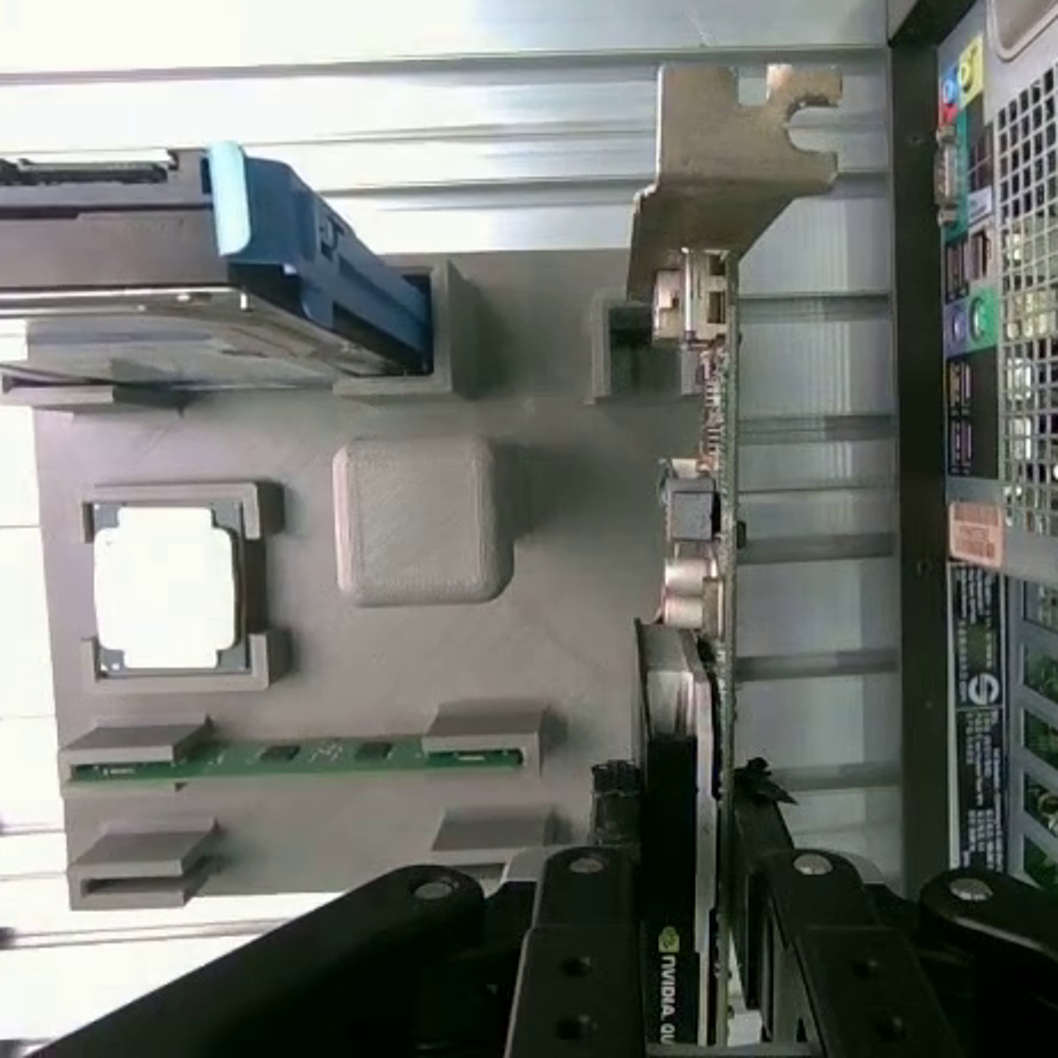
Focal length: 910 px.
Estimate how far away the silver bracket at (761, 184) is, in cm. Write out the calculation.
Actual span ≈ 2.2 cm
Edges: (655, 181), (830, 186)
Span in pixels = √((830 − 655)² + (186 − 181)²) = 175 px
Depth = focal length × actual span / span in pixels = 910 × 2.2 / 175 = 11.4 cm
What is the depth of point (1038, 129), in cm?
21.7
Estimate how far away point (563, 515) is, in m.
0.296
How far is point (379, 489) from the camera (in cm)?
15.3
